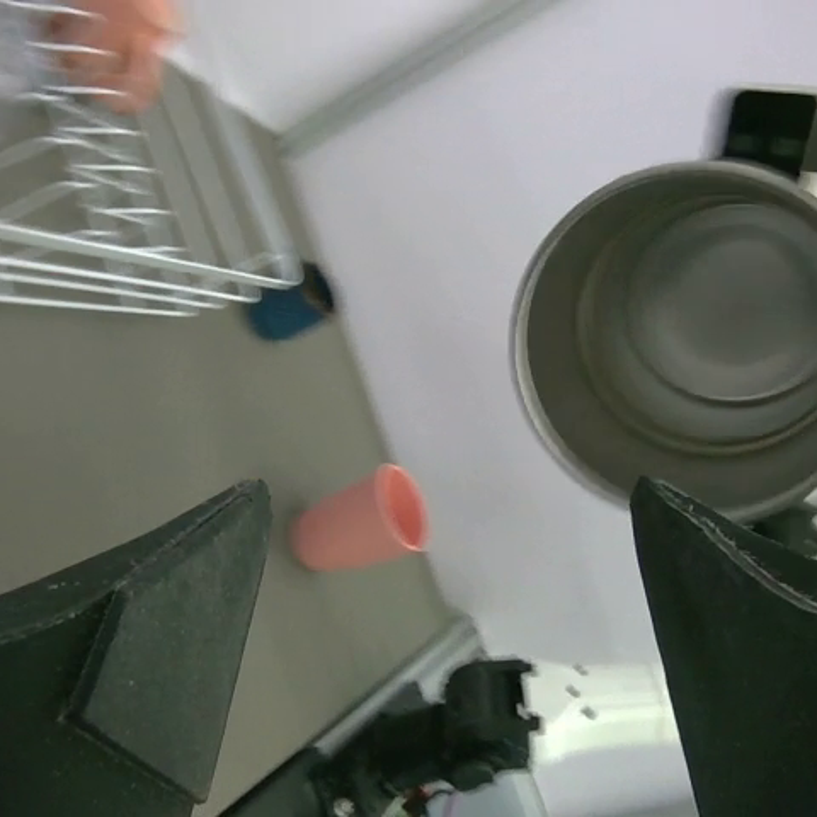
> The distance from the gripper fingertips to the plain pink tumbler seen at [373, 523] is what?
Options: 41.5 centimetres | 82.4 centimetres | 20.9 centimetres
41.5 centimetres
